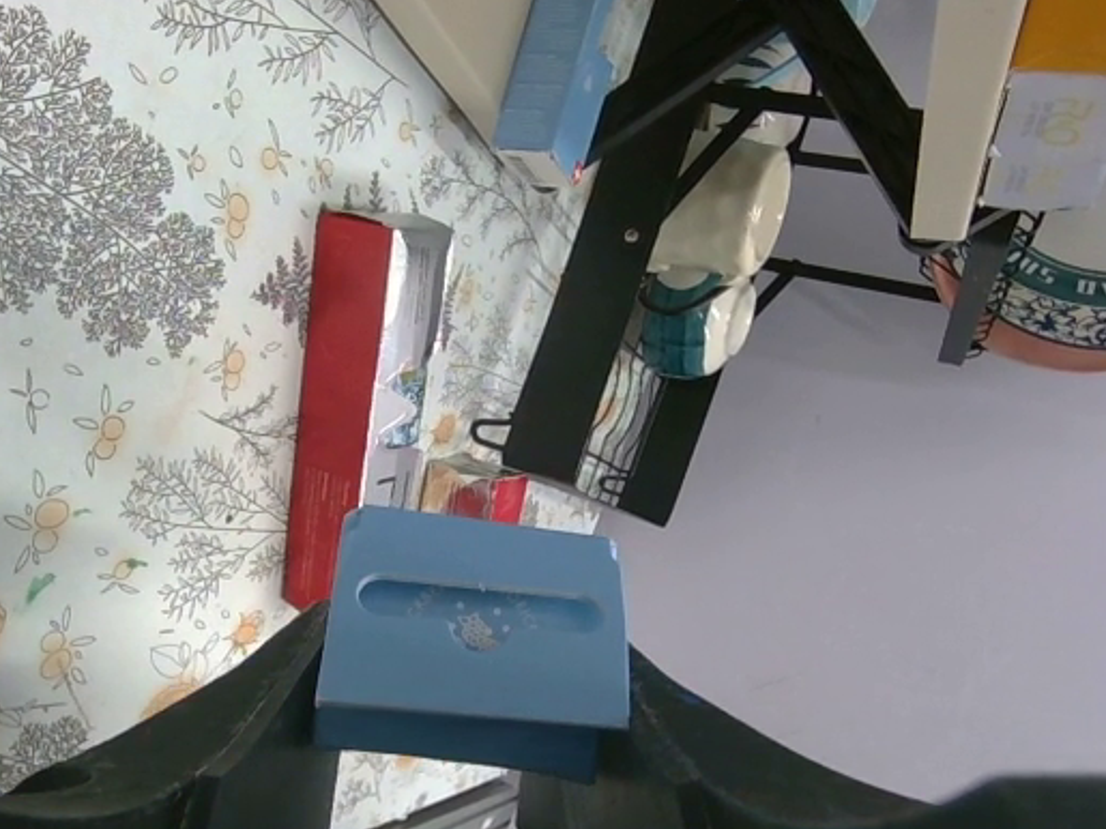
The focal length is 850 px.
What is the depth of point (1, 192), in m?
0.24
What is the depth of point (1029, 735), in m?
0.67
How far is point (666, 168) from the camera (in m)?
0.49
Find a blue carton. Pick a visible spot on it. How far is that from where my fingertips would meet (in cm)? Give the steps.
Where the fingertips would meet: at (454, 623), depth ≈ 14.9 cm
Blue carton: at (475, 632), depth ≈ 11.2 cm
Forward = object depth − fingertip depth = 11.2 − 14.9 = -3.7 cm
Right of the fingertips ≈ 0.3 cm
Down from the fingertips ≈ -0.3 cm
Straight-line distance = √(forward² + right² + down²) = √((-3.7)² + 0.3² + (-0.3)²) = 3.7 cm
